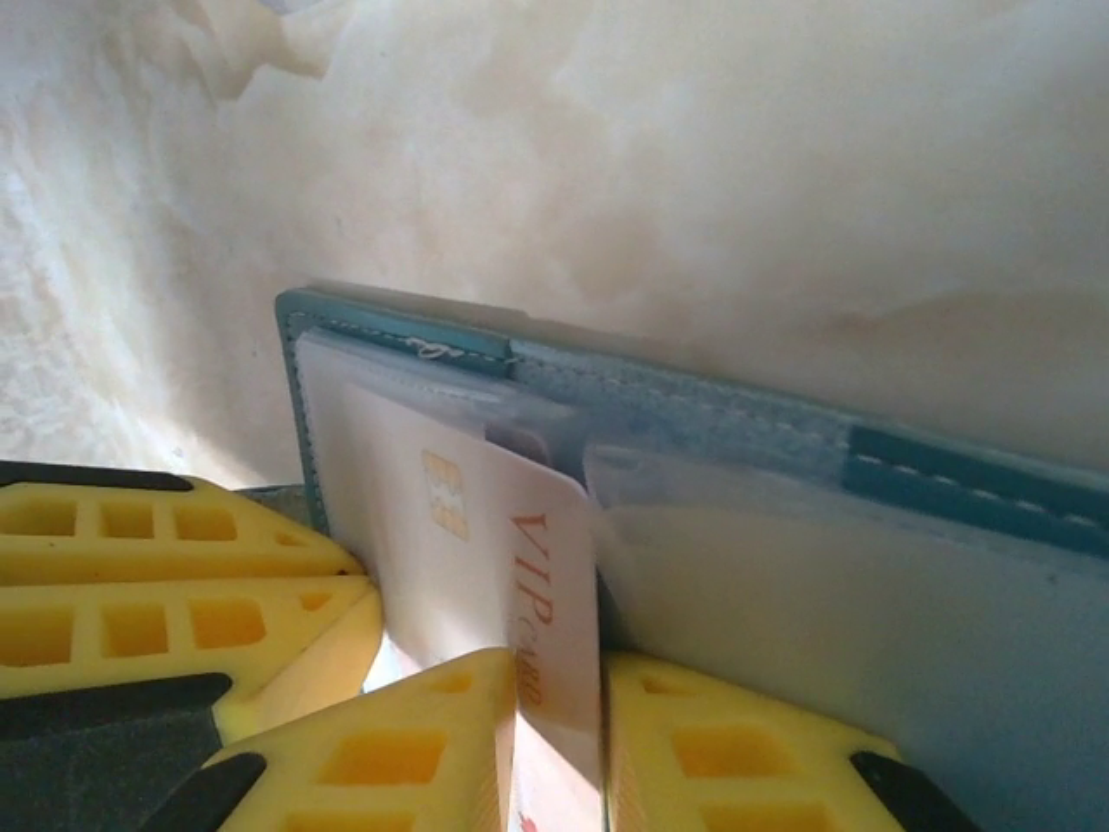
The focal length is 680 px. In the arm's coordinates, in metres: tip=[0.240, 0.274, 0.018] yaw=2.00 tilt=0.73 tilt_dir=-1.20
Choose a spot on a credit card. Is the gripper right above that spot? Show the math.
Credit card: at (468, 555)
Going straight down, the gripper lands at: (559, 681)
Offset right in the image ≈ -0.014 m
Offset up in the image ≈ 0.015 m
Image right, in the arm's axes = (cos(yaw), sin(yaw)) = (cos(2.00), sin(2.00)) = (-0.416, 0.909)
Image up, in the arm's axes = (-sin(yaw), cos(yaw)) = (-0.909, -0.416)
Move = offset right × image right + offset up × image up = -0.014 × (-0.416, 0.909) + 0.015 × (-0.909, -0.416) = (-0.008, -0.019) m
Goal = tip + move = (0.240, 0.274) + (-0.008, -0.019) = (0.232, 0.255) m
Length of the move = √((-0.008)² + (-0.019)²) = 0.021 m
Lined up (within 0.02 m)? 0.021 ≥ 0.02, so no
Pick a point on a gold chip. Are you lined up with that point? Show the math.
Gold chip: at (446, 491)
Going straight down, the gripper lands at: (559, 681)
Offset right in the image ≈ -0.019 m
Offset up in the image ≈ 0.023 m
Image right, in the arm's axes = (cos(yaw), sin(yaw)) = (cos(2.00), sin(2.00)) = (-0.416, 0.909)
Image up, in the arm's axes = (-sin(yaw), cos(yaw)) = (-0.909, -0.416)
Move = offset right × image right + offset up × image up = -0.019 × (-0.416, 0.909) + 0.023 × (-0.909, -0.416) = (-0.013, -0.027) m
Goal = tip + move = (0.240, 0.274) + (-0.013, -0.027) = (0.227, 0.247) m
Length of the move = √((-0.013)² + (-0.027)²) = 0.030 m
Lined up (within 0.02 m)? 0.030 ≥ 0.02, so no
